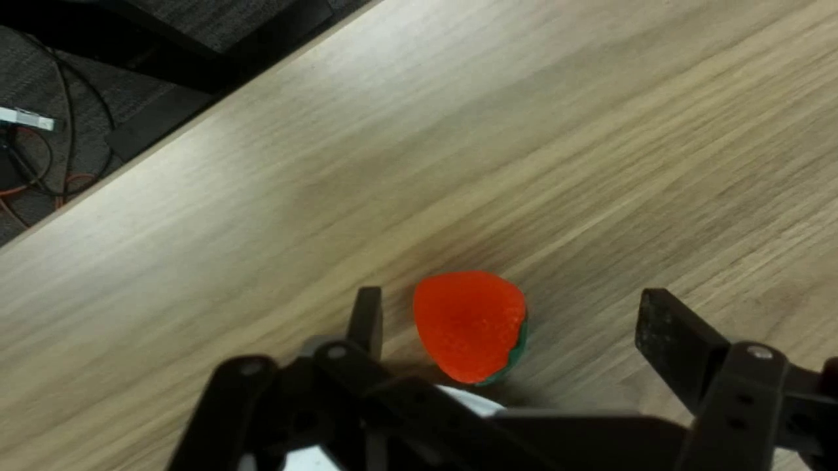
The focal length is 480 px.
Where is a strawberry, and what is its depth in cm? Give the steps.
Location: (468, 324)
Opposite edges: (466, 270), (477, 384)
Size in the image = √((477 − 466)² + (384 − 270)²) = 115 px
True size ≈ 4.5 cm
Depth = focal length × true size / size in the image = 480 × 4.5 / 115 = 18.8 cm
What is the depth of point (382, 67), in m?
0.196
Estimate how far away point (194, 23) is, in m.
1.135
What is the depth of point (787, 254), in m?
0.230
